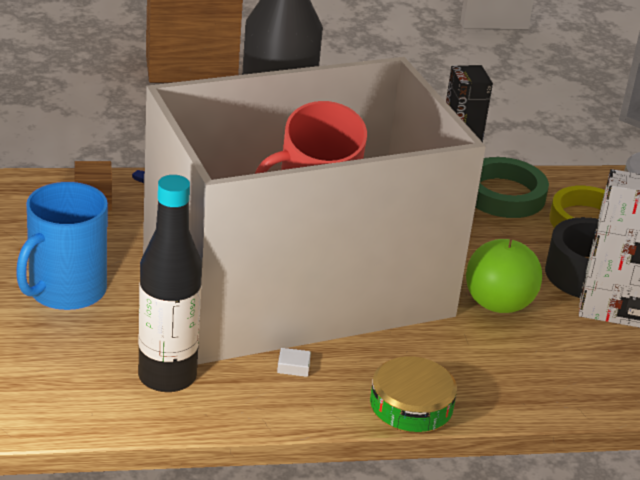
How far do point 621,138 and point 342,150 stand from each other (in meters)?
1.990

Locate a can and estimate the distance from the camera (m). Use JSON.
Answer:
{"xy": [413, 394], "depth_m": 1.441}

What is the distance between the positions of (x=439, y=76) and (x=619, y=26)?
627 millimetres

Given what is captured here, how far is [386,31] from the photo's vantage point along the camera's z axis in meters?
3.750

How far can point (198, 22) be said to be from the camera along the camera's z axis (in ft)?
10.970

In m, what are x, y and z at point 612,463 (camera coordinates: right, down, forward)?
(0.496, 0.379, 2.467)

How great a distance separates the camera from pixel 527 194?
1.788 metres

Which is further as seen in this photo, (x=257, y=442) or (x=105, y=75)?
(x=105, y=75)

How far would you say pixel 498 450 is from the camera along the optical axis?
1.467m

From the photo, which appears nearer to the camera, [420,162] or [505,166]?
[420,162]

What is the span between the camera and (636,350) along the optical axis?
5.210 ft

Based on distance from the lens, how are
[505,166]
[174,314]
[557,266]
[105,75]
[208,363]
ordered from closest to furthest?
[174,314], [208,363], [557,266], [505,166], [105,75]

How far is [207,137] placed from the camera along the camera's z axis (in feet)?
5.205

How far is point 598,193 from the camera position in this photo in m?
1.809

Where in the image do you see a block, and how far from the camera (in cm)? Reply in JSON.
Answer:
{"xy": [294, 362], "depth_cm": 149.9}

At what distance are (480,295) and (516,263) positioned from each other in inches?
2.11

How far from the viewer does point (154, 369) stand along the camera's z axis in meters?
1.451

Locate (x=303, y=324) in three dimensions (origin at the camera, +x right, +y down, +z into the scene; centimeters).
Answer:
(-1.7, 8.9, 153.0)

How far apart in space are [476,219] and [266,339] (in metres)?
0.378
